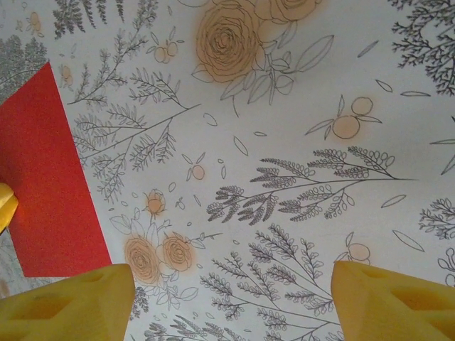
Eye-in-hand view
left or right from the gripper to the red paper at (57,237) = Left
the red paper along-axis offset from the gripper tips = 0.158 m
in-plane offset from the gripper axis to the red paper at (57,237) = Left by 0.176 m / down by 0.110 m
